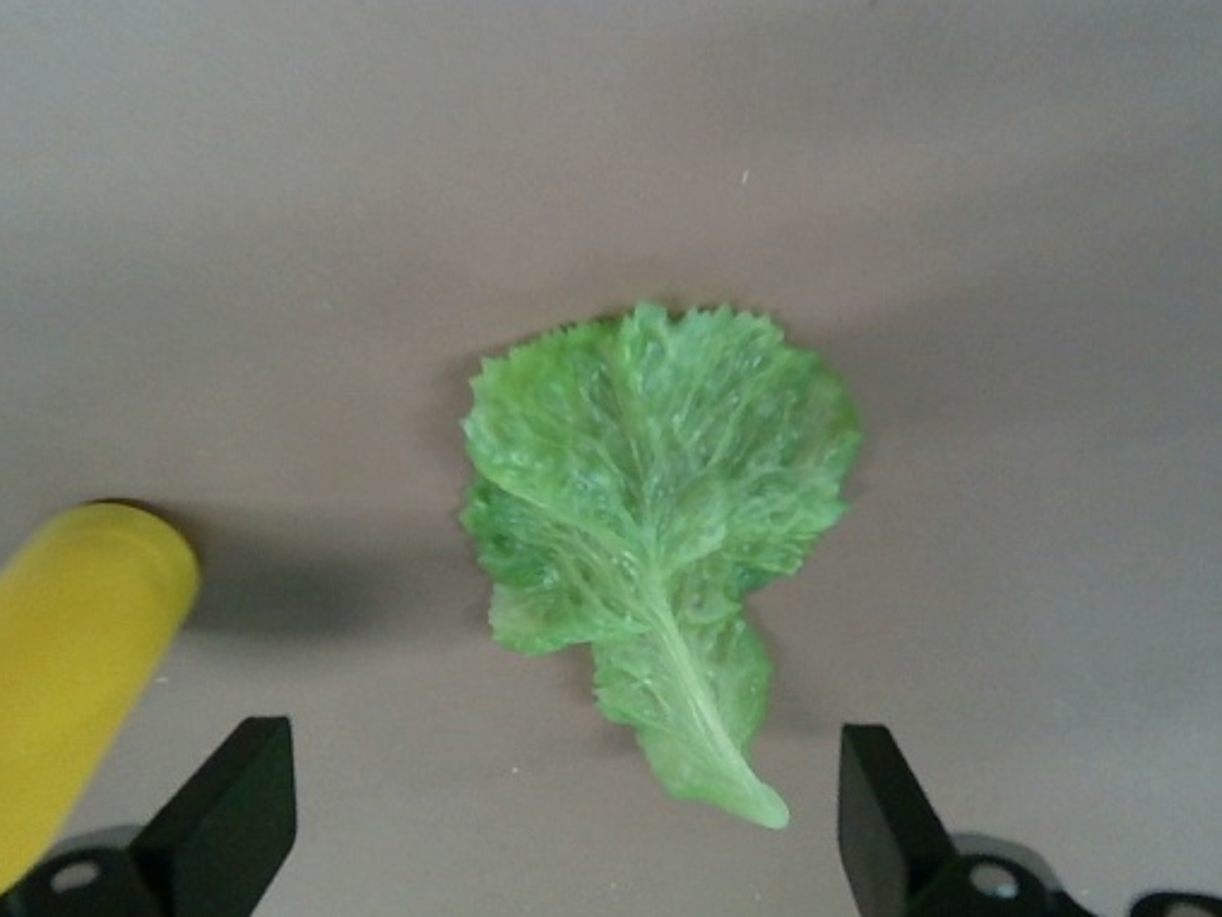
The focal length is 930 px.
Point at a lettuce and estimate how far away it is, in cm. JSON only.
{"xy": [660, 456], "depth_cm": 25.8}
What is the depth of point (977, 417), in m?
0.278
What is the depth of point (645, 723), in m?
0.292
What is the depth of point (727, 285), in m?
0.255
